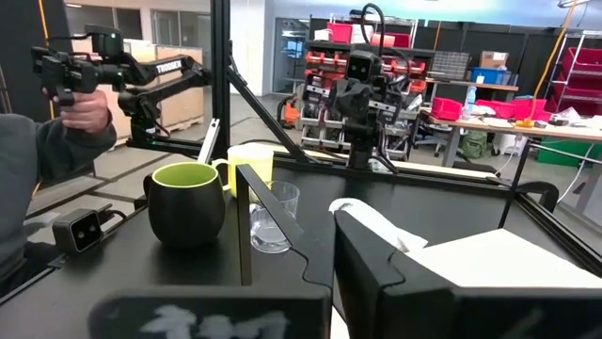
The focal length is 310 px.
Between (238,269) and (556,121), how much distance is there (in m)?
2.81

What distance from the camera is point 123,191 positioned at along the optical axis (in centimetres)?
234.4

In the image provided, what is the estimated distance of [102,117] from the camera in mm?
525

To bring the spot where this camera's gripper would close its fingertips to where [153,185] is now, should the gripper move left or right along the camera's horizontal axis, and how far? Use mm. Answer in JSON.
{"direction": "left", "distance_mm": 200}

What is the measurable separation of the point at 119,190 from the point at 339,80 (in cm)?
236.1

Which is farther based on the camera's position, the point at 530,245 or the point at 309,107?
the point at 309,107

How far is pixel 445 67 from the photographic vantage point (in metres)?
3.69

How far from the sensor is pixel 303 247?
75 millimetres

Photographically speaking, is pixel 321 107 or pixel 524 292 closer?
pixel 524 292

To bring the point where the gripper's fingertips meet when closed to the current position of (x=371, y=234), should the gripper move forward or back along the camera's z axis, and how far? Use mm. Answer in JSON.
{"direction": "back", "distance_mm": 25}

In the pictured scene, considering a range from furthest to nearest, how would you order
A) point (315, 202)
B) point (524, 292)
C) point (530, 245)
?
point (315, 202) → point (530, 245) → point (524, 292)

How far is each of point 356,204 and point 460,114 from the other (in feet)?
6.76

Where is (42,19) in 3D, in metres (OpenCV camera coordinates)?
(-1.662, -0.975, 1.939)

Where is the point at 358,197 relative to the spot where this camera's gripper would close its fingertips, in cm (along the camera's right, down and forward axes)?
(10.8, 3.5, 52.4)

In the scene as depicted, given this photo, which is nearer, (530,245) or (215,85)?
(530,245)

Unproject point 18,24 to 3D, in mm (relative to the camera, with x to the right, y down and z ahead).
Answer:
(-1728, -897, 1847)

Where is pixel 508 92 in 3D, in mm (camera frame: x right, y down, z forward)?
(2588, -984, 3784)

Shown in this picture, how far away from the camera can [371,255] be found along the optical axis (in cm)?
7.1

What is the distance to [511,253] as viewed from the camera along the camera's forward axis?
0.39 m

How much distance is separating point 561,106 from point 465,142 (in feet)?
4.10

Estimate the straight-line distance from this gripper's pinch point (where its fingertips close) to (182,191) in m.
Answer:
0.32

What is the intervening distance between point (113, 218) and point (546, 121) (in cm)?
284.6

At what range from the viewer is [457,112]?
2143mm

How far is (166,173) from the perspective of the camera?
421mm

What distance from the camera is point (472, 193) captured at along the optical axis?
0.69m

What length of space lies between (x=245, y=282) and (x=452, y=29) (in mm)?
4409

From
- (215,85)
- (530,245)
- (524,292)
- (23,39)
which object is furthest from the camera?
(23,39)
